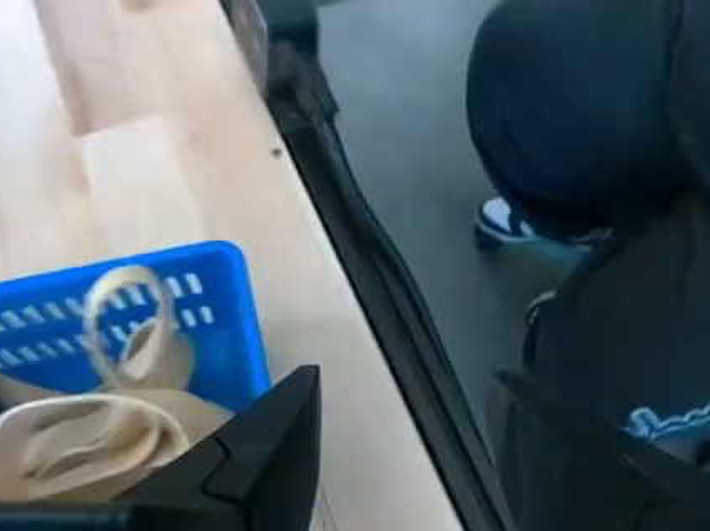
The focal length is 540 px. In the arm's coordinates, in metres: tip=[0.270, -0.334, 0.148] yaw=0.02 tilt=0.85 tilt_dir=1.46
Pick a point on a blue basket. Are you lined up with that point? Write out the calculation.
Blue basket: pixel (9, 323)
Going straight down, the gripper lands at: (334, 494)
Gap right in the image ~ -0.120 m
Gap up in the image ~ 0.047 m
Image right, in the arm's axes = (cos(yaw), sin(yaw)) = (cos(0.02), sin(0.02)) = (1.000, 0.020)
Image up, in the arm's axes = (-sin(yaw), cos(yaw)) = (-0.020, 1.000)
Move = gap right * image right + gap up * image up = -0.120 * (1.000, 0.020) + 0.047 * (-0.020, 1.000) = (-0.121, 0.045) m
Target = tip + move = (0.270, -0.334) + (-0.121, 0.045) = (0.149, -0.289) m
Distance to move = sqrt((-0.121)**2 + 0.045**2) = 0.129 m
Lined up (within 0.02 m)? 0.129 >= 0.02, so no
